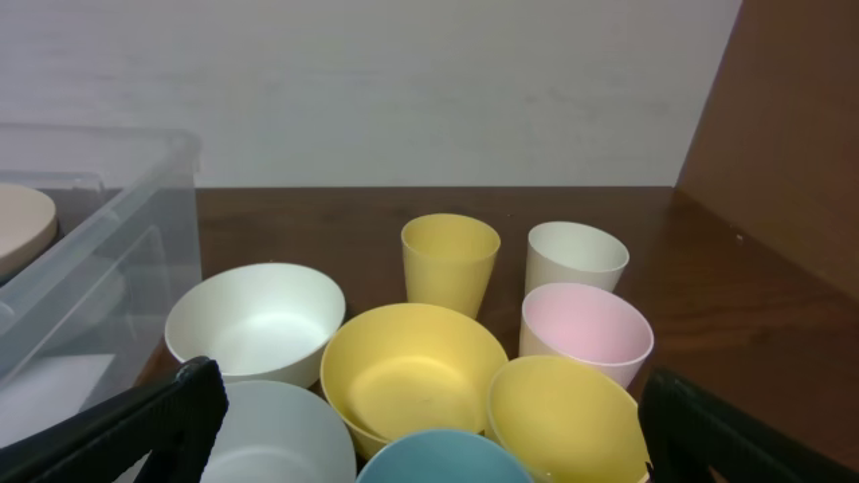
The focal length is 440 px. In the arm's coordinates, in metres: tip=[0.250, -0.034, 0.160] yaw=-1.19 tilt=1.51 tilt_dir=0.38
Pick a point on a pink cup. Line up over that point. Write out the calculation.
Pink cup: at (583, 324)
Where the gripper would land: below the picture
Gap right in the picture ≈ 0.112 m
Gap up in the picture ≈ 0.176 m
Picture right, in the arm's axes = (cos(yaw), sin(yaw)) = (cos(-1.19), sin(-1.19)) = (0.372, -0.928)
Picture up, in the arm's axes = (-sin(yaw), cos(yaw)) = (0.928, 0.372)
Move = gap right × picture right + gap up × picture up = 0.112 × (0.372, -0.928) + 0.176 × (0.928, 0.372) = (0.205, -0.038) m
Goal = tip + move = (0.250, -0.034) + (0.205, -0.038) = (0.455, -0.072) m
Distance to move = √(0.205² + (-0.038)²) = 0.208 m
Lined up before the move (within 0.02 m)? 0.208 ≥ 0.02, so no
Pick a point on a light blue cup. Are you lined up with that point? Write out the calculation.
Light blue cup: at (439, 455)
Where the gripper would land: below the picture
Gap right in the picture ≈ 0.008 m
Gap up in the picture ≈ 0.058 m
Picture right, in the arm's axes = (cos(yaw), sin(yaw)) = (cos(-1.19), sin(-1.19)) = (0.372, -0.928)
Picture up, in the arm's axes = (-sin(yaw), cos(yaw)) = (0.928, 0.372)
Move = gap right × picture right + gap up × picture up = 0.008 × (0.372, -0.928) + 0.058 × (0.928, 0.372) = (0.057, 0.014) m
Goal = tip + move = (0.250, -0.034) + (0.057, 0.014) = (0.307, -0.020) m
Distance to move = √(0.057² + 0.014²) = 0.059 m
Lined up (within 0.02 m)? 0.059 ≥ 0.02, so no
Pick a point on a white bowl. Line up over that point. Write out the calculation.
White bowl: at (258, 319)
Where the gripper would land: below the picture
Gap right in the picture ≈ -0.135 m
Gap up in the picture ≈ 0.215 m
Picture right, in the arm's axes = (cos(yaw), sin(yaw)) = (cos(-1.19), sin(-1.19)) = (0.372, -0.928)
Picture up, in the arm's axes = (-sin(yaw), cos(yaw)) = (0.928, 0.372)
Move = gap right × picture right + gap up × picture up = -0.135 × (0.372, -0.928) + 0.215 × (0.928, 0.372) = (0.149, 0.205) m
Goal = tip + move = (0.250, -0.034) + (0.149, 0.205) = (0.399, 0.171) m
Distance to move = √(0.149² + 0.205²) = 0.253 m
Lined up before the move (within 0.02 m)? 0.253 ≥ 0.02, so no
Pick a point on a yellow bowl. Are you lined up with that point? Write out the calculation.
Yellow bowl: at (412, 357)
Where the gripper would land: below the picture
Gap right in the picture ≈ -0.007 m
Gap up in the picture ≈ 0.185 m
Picture right, in the arm's axes = (cos(yaw), sin(yaw)) = (cos(-1.19), sin(-1.19)) = (0.372, -0.928)
Picture up, in the arm's axes = (-sin(yaw), cos(yaw)) = (0.928, 0.372)
Move = gap right × picture right + gap up × picture up = -0.007 × (0.372, -0.928) + 0.185 × (0.928, 0.372) = (0.169, 0.075) m
Goal = tip + move = (0.250, -0.034) + (0.169, 0.075) = (0.419, 0.041) m
Distance to move = √(0.169² + 0.075²) = 0.185 m
Lined up (within 0.02 m)? 0.185 ≥ 0.02, so no
